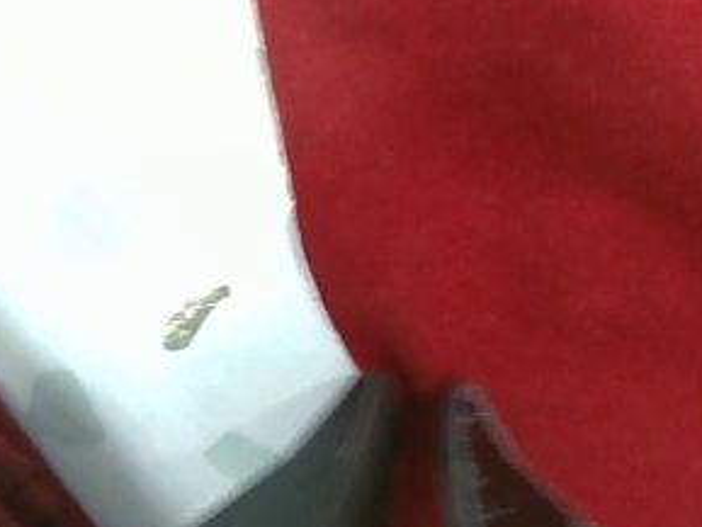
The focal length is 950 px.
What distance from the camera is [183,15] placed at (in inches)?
5.70

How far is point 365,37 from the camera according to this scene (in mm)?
141

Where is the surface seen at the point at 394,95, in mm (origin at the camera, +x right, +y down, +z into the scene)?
(7, -25, 143)

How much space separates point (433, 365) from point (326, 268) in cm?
2.3

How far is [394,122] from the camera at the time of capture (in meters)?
0.14

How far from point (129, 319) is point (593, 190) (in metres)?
0.07

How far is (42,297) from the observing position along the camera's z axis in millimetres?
154

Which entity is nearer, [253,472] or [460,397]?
[460,397]

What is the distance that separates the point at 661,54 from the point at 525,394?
5.7 cm

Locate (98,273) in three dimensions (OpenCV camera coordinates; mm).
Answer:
(-39, 1, 153)

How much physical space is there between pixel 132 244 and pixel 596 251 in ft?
0.24

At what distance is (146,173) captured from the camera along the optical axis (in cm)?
14.9

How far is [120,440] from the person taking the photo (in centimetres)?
15.7

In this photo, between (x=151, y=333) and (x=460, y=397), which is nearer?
(x=460, y=397)

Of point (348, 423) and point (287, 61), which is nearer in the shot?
point (348, 423)

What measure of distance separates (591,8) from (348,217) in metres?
0.05

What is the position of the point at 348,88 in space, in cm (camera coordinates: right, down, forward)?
(0.0, -2.6, 14.4)

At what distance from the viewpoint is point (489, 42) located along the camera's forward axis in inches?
5.38

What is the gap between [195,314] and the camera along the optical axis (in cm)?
15.3

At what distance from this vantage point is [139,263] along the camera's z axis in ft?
0.50

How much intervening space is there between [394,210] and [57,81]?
54 mm
